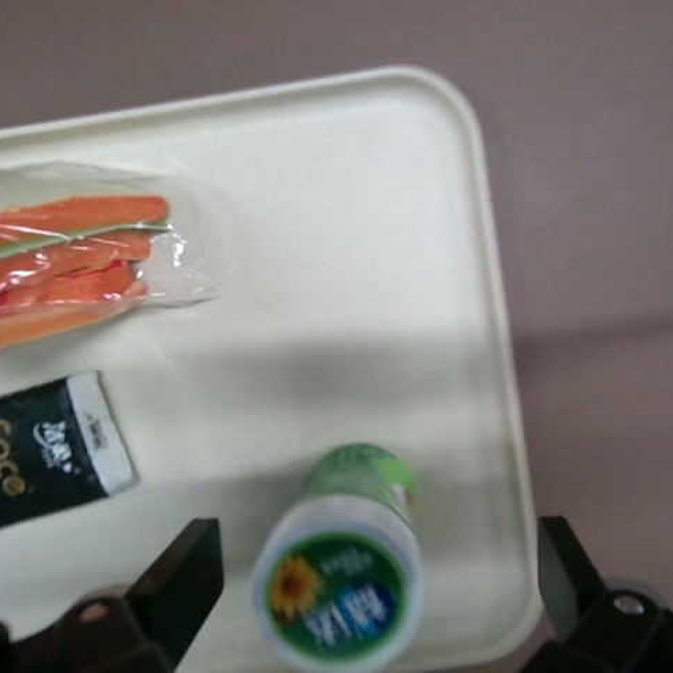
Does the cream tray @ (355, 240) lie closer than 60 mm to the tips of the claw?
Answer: nope
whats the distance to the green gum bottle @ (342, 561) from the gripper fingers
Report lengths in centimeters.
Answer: 1.8 cm
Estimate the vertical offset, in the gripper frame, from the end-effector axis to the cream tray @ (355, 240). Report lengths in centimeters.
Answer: up: 8.5 cm
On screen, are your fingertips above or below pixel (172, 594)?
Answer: above
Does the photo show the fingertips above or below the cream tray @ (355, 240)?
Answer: below
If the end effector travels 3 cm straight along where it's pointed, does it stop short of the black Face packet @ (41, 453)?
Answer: yep
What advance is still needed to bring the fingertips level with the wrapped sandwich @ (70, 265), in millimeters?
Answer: 48 mm
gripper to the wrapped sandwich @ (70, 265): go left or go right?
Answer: left
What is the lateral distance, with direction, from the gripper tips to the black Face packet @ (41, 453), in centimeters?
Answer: left: 14.2 cm
